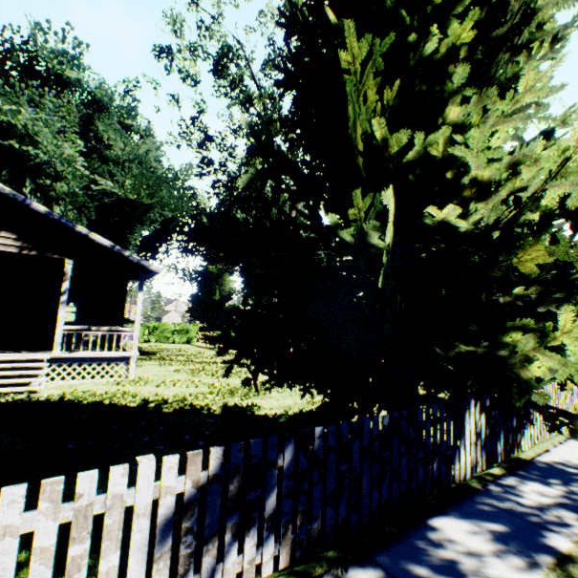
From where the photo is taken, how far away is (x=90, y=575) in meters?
2.76

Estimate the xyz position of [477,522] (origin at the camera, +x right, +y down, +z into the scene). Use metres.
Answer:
(2.33, 2.88, 3.76)

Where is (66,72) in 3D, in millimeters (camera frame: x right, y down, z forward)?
(-20410, -19861, 28241)

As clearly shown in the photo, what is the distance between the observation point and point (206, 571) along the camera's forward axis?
8.39ft

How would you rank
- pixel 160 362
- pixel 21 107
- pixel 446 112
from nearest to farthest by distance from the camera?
pixel 446 112
pixel 160 362
pixel 21 107

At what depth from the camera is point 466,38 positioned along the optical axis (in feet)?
14.4

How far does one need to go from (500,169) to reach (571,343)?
76.2 inches

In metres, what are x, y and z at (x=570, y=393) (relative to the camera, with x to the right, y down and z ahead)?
(7.84, 2.91, 8.42)

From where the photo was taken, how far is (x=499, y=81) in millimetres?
5042

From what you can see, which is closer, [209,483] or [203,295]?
[209,483]

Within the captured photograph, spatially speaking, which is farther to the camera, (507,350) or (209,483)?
(507,350)

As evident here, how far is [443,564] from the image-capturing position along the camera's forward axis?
3.05 m

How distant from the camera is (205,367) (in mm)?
16757

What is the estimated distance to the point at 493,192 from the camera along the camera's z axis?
11.8 feet

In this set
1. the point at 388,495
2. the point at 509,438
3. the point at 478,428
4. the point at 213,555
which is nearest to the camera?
the point at 213,555

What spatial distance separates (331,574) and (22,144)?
27807mm

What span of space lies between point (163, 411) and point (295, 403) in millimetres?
3864

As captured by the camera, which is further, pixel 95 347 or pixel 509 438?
pixel 95 347

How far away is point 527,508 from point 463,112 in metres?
5.54

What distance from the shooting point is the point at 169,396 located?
32.1 ft

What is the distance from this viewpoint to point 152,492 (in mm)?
2374

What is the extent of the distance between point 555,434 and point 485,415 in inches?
230

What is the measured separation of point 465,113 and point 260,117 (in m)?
12.9
